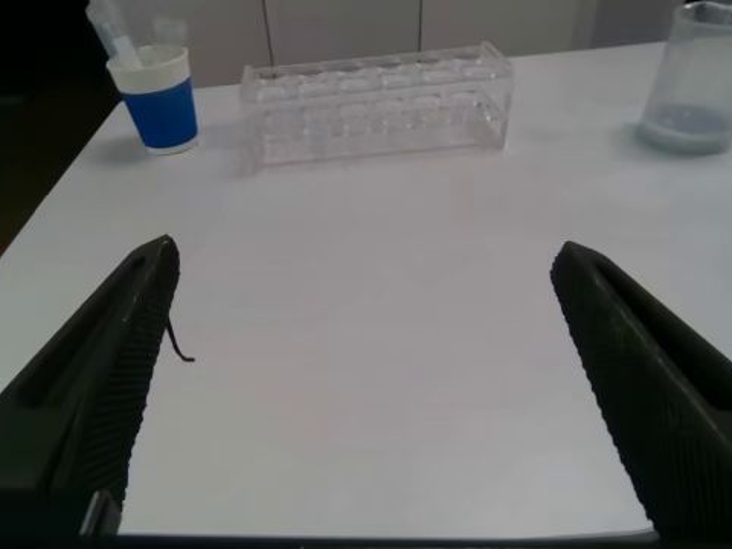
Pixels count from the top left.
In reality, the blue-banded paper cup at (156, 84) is 6.2 cm wide.
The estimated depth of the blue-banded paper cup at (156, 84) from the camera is 45.9 cm.
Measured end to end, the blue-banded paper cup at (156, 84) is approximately 9.9 cm.
